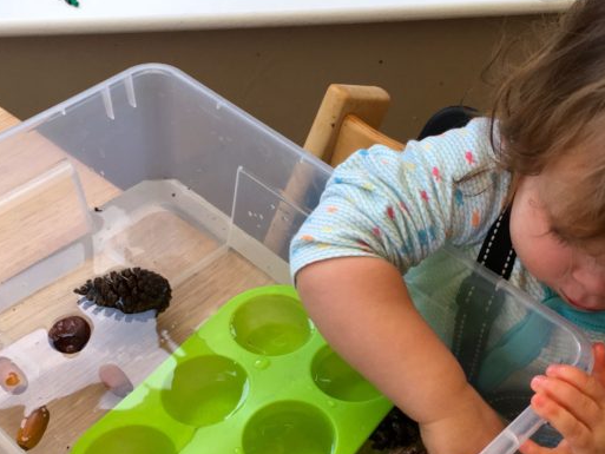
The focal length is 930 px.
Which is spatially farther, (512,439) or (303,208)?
(303,208)

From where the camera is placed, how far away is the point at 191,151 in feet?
2.56

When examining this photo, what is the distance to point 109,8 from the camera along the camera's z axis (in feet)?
3.40

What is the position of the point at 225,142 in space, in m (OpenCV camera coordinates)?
(-0.06, -0.07, 0.74)

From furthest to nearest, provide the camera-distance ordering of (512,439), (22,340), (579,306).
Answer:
(22,340), (579,306), (512,439)

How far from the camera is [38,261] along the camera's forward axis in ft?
2.45

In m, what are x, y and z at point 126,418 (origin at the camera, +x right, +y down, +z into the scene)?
(-0.12, 0.13, 0.62)

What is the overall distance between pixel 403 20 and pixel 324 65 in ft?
0.40

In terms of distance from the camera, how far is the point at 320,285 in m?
0.62

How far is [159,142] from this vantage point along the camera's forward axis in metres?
0.79

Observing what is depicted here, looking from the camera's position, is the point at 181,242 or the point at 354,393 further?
the point at 181,242

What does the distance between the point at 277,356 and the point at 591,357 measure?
0.74 feet

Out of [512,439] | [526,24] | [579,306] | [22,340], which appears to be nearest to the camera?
[512,439]

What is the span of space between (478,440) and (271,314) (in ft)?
0.70

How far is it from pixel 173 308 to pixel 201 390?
88mm

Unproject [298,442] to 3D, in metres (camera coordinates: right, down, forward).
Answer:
(0.00, 0.15, 0.63)

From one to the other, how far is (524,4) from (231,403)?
66 cm

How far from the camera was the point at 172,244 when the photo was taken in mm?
771

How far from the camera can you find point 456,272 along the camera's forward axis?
2.05 feet

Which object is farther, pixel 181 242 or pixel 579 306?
pixel 181 242

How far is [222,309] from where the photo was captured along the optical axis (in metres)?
0.70

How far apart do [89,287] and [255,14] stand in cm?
44

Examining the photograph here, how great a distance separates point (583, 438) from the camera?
1.60ft
